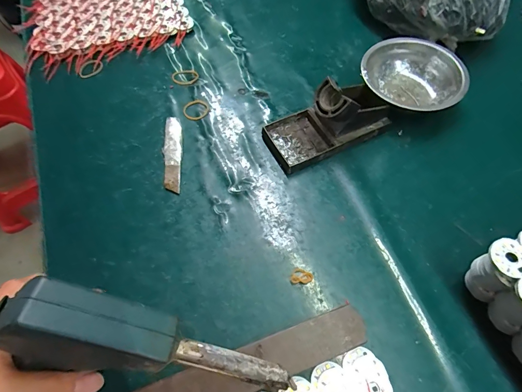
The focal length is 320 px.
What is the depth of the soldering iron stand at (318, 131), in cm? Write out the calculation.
Endpoints: (275, 158), (374, 92)
Real size ≈ 14.0 cm
Size in the image = √((374 - 275)² + (158 - 92)²) = 119 px
Distance from the camera = focal length · real size / size in the image = 320 · 14.0 / 119 = 37.6 cm
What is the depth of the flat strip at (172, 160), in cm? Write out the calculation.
Endpoints: (172, 117), (172, 192)
Real size ≈ 8.9 cm
Size in the image = 192 - 117 = 75 px
Distance from the camera = focal length · real size / size in the image = 320 · 8.9 / 75 = 38.0 cm
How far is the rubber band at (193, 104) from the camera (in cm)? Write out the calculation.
Endpoints: (182, 109), (209, 109)
Real size ≈ 3.6 cm
Size in the image = 209 - 182 = 27 px
Distance from the camera = focal length · real size / size in the image = 320 · 3.6 / 27 = 42.7 cm
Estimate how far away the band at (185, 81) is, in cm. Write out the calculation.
Endpoints: (171, 78), (199, 77)
Real size ≈ 4.0 cm
Size in the image = √((199 - 171)² + (78 - 77)²) = 28 px
Distance from the camera = focal length · real size / size in the image = 320 · 4.0 / 28 = 45.7 cm
